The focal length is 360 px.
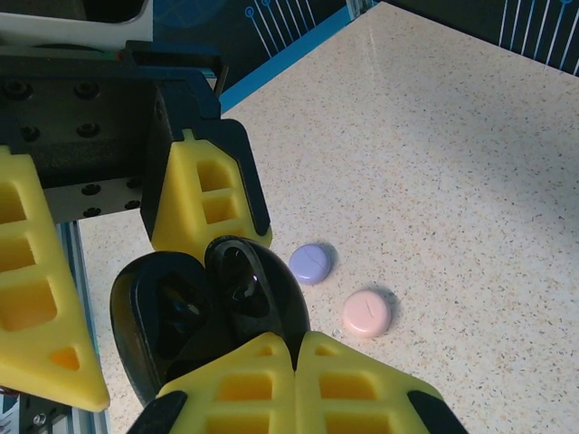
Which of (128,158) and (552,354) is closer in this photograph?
(128,158)

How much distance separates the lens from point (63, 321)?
7.8 cm

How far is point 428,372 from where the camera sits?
32.6 cm

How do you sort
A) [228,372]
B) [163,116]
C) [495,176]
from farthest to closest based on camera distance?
[495,176], [163,116], [228,372]

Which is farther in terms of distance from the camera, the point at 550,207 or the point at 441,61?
the point at 441,61

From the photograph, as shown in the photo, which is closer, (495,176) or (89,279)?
(495,176)

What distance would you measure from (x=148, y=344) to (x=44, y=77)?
73mm

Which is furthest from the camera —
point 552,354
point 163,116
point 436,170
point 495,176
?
point 436,170

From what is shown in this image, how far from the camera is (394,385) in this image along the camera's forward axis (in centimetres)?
6.4

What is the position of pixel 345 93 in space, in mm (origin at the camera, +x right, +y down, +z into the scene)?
(87, -204, 566)

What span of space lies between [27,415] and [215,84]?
20.99 inches

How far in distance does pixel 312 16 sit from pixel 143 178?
2.286 feet

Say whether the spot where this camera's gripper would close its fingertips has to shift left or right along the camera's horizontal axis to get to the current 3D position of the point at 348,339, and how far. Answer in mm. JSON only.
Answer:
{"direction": "right", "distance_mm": 59}

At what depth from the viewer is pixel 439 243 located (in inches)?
15.14

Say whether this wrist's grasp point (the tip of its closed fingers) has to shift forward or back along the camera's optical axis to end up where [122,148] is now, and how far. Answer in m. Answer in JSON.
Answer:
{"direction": "forward", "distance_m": 0.027}

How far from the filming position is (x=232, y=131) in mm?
115

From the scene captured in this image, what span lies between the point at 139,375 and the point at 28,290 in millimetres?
32

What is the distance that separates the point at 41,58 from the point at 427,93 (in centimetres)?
50.5

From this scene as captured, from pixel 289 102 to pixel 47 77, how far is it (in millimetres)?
543

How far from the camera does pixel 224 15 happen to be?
24.55 inches

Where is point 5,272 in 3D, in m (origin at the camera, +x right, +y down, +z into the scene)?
(-0.061, 0.011, 0.075)

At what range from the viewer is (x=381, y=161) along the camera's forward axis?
1.542 ft

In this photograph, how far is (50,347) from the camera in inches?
2.99

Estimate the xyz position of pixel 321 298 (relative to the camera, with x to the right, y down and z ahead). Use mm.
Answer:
(35, 88, 401)

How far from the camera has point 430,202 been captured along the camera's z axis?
1.355ft

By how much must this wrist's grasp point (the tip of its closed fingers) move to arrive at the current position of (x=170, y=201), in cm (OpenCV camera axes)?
(-3.9, -4.1, 1.8)

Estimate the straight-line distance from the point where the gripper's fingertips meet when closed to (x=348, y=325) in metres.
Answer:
0.280
